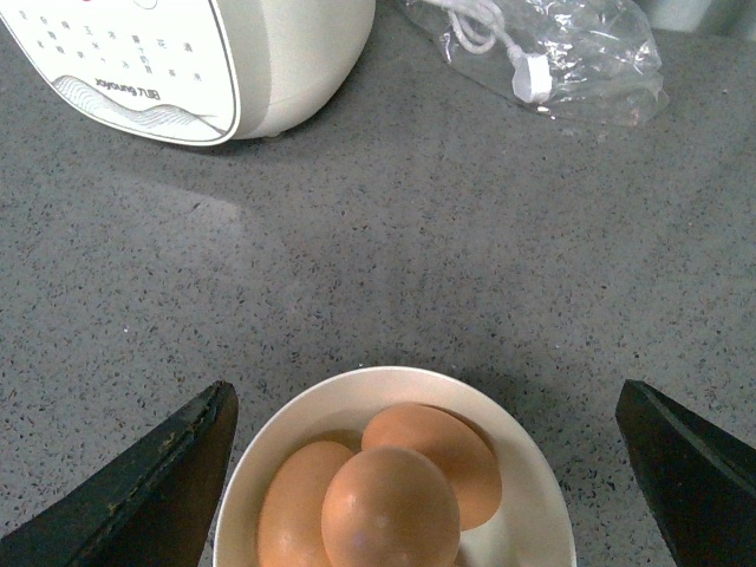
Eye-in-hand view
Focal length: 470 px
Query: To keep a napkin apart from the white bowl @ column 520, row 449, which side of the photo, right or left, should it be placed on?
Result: left
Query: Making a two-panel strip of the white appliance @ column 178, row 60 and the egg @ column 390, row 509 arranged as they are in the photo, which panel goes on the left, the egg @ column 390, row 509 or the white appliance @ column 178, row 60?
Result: the white appliance
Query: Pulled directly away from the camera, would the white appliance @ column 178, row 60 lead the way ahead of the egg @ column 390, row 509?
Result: yes
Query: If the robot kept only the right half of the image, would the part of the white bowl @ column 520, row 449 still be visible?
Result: yes
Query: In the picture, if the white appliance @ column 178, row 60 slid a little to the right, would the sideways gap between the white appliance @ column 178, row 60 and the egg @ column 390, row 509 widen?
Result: no
